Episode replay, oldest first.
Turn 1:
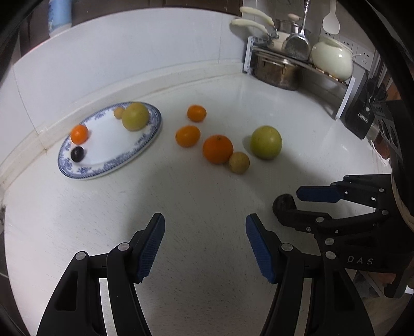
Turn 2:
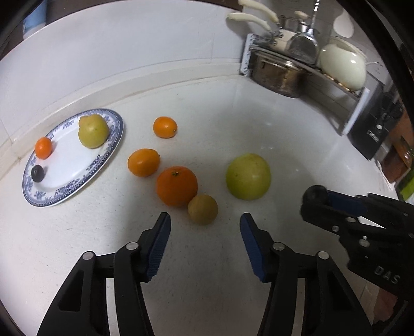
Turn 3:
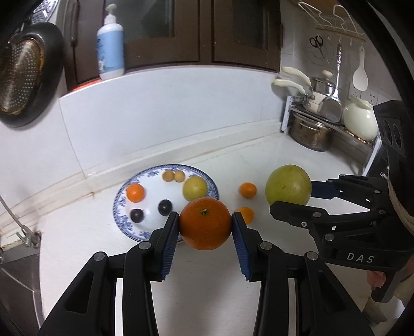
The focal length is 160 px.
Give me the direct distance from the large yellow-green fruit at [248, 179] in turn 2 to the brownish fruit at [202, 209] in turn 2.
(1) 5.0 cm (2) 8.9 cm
(1)
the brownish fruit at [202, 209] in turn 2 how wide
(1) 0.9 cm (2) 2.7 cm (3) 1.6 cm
(2)
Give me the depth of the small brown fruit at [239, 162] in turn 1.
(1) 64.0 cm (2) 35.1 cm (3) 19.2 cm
(3)
